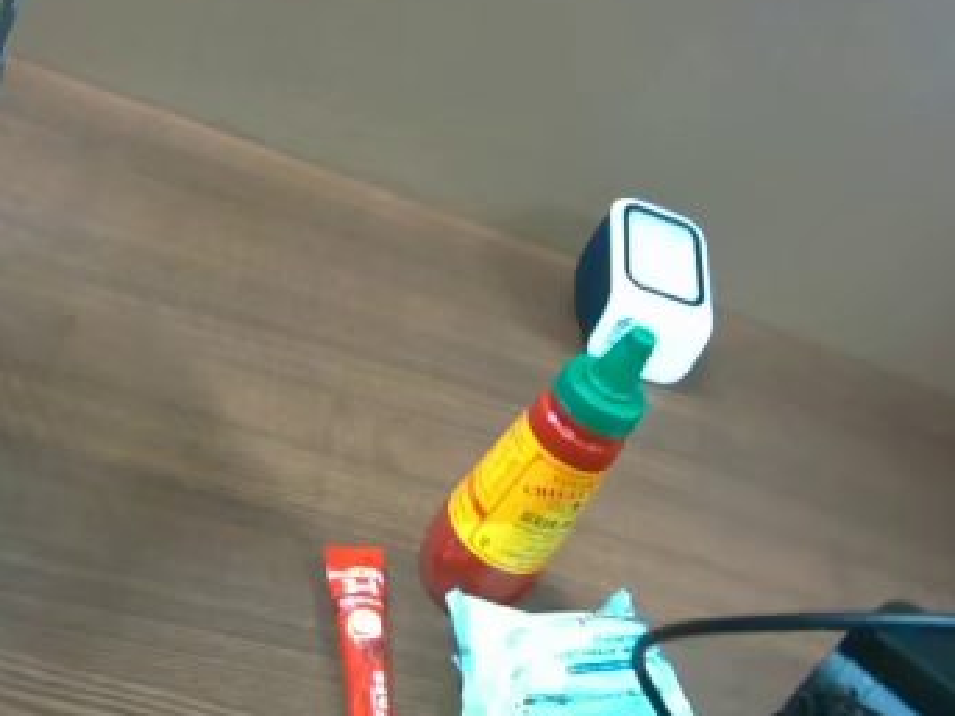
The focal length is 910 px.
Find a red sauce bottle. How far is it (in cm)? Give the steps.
Location: (505, 522)
Edges: (502, 438), (592, 500)
Apparent span = √((592 − 502)² + (500 − 438)²) = 109 px
Physical span ≈ 5.1 cm
Depth = focal length × physical span / apparent span = 910 × 5.1 / 109 = 42.6 cm
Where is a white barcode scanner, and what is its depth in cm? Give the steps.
Location: (641, 271)
Edges: (583, 257), (710, 321)
Apparent span = √((710 − 583)² + (321 − 257)²) = 142 px
Physical span ≈ 11.0 cm
Depth = focal length × physical span / apparent span = 910 × 11.0 / 142 = 70.5 cm
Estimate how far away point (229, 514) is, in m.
0.476
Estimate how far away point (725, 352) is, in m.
0.786
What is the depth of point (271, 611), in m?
0.443
